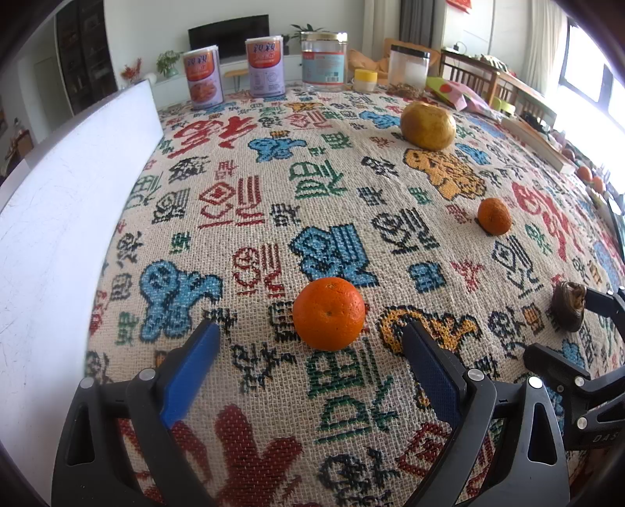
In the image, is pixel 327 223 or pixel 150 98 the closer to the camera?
pixel 327 223

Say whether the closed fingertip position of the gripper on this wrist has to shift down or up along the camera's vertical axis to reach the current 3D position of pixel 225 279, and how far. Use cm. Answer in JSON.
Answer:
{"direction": "up", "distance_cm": 2.3}

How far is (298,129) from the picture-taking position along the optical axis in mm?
258

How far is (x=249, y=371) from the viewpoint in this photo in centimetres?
10.3

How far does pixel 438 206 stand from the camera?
173 mm

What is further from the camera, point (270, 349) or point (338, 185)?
point (338, 185)

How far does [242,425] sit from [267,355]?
0.037 m

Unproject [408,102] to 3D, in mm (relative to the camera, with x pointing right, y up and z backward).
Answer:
(194, 304, -371)

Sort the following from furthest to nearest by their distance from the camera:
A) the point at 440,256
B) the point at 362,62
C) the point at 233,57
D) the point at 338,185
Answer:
the point at 233,57 → the point at 362,62 → the point at 338,185 → the point at 440,256

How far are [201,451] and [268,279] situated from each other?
101mm

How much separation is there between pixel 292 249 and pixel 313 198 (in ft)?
0.164

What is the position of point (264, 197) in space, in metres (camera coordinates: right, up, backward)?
(-0.034, 0.046, -0.178)

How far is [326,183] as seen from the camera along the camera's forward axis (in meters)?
0.189

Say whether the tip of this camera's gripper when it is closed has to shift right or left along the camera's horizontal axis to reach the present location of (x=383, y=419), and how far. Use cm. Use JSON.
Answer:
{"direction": "right", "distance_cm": 3.4}

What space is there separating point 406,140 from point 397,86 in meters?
0.263

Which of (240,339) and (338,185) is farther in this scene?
(338,185)

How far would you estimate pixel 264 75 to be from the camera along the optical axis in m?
0.317

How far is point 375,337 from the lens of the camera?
0.370 feet

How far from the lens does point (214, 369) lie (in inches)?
4.02

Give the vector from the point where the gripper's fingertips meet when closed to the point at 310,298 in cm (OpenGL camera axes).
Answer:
(0.1, 1.8, 3.0)

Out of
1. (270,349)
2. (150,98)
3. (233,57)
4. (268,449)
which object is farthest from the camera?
(233,57)

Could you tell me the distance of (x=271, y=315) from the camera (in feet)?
0.396

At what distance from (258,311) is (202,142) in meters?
0.233

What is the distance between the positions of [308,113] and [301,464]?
0.363m

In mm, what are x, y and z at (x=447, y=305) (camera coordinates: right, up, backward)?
(79, -28, -121)

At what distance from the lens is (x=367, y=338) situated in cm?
11.3

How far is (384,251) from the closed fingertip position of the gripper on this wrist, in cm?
6.3
